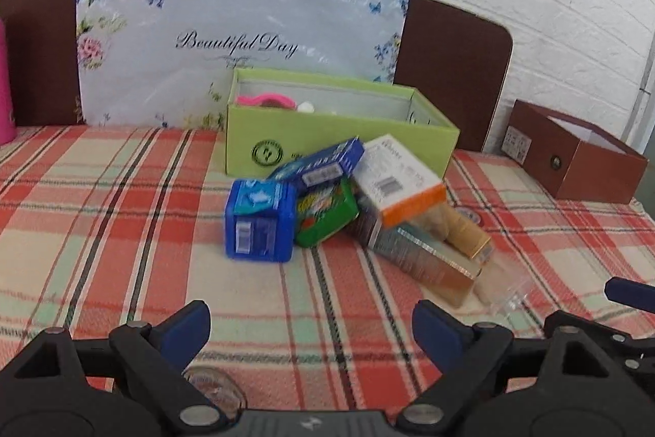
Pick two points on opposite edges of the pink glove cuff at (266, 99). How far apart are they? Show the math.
True size: about 6.2 cm
Edges: (236, 97), (295, 102)
Apparent size = sqrt((295 - 236)^2 + (102 - 97)^2) = 59 px
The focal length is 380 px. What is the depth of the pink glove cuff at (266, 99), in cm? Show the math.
Depth = focal length * true size / apparent size = 380 * 6.2 / 59 = 39.9 cm
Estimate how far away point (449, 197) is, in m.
0.474
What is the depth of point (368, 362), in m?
0.253
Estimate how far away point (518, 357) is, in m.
0.079
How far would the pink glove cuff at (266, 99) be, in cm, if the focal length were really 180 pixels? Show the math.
Depth = focal length * true size / apparent size = 180 * 6.2 / 59 = 18.9 cm
